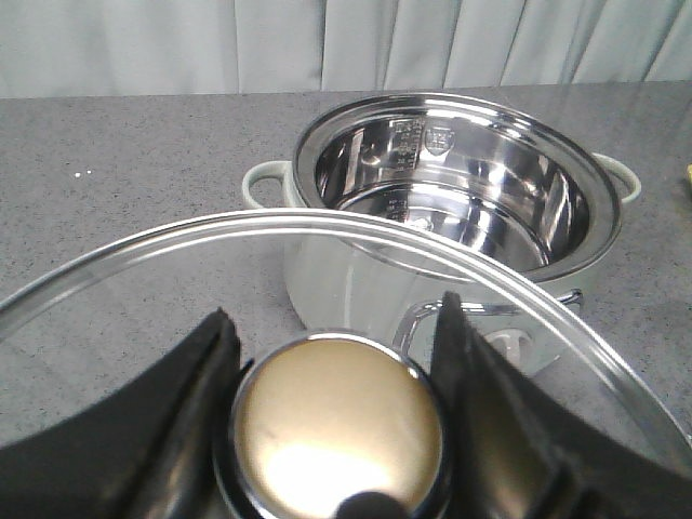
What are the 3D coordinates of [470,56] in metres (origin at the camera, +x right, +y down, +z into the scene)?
(0.182, -0.263, 0.784)

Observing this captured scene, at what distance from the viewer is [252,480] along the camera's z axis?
8.8 centimetres

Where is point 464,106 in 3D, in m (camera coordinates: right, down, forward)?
(0.104, -0.114, 0.470)

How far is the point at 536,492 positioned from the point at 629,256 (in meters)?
0.53

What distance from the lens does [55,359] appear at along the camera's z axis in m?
0.39

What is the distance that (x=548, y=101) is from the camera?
79.6cm

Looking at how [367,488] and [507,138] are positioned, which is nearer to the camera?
[367,488]

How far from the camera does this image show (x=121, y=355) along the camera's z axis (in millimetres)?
404

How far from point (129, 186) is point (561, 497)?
0.56 m

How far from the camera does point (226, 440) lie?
0.311 feet

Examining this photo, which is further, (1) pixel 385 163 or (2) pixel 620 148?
(2) pixel 620 148

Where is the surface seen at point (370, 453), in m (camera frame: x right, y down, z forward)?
(0.004, 0.038, 0.092)

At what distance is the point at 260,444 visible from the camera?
3.62 inches

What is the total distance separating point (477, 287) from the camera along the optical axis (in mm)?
201

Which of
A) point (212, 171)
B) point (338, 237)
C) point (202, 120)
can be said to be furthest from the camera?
point (202, 120)

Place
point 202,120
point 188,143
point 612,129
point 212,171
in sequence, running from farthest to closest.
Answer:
1. point 612,129
2. point 202,120
3. point 188,143
4. point 212,171

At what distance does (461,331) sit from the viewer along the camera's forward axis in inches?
4.36

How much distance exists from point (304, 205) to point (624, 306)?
1.045ft

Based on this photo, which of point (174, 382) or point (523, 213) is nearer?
point (174, 382)

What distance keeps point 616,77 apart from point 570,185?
1.914 ft

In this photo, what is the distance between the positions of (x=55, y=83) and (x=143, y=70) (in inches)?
4.27

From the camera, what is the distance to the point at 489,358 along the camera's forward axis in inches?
3.86

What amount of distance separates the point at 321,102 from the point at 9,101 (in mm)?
396
